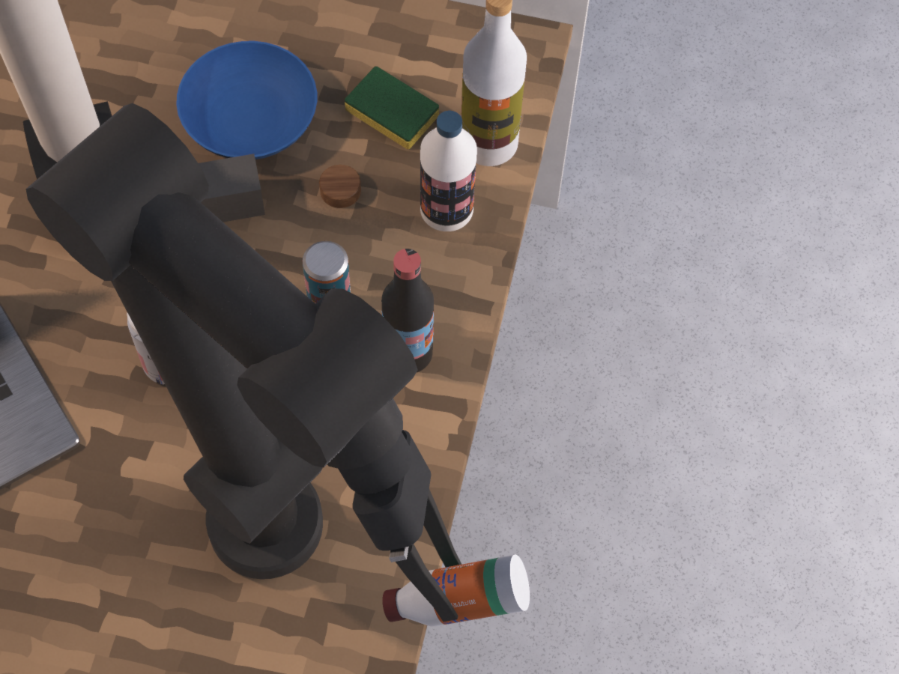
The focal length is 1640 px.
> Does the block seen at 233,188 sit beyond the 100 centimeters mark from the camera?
yes
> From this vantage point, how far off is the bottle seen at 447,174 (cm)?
About 195 centimeters from the camera.
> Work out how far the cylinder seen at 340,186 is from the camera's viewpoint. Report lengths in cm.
The cylinder seen at 340,186 sits about 207 centimeters away.
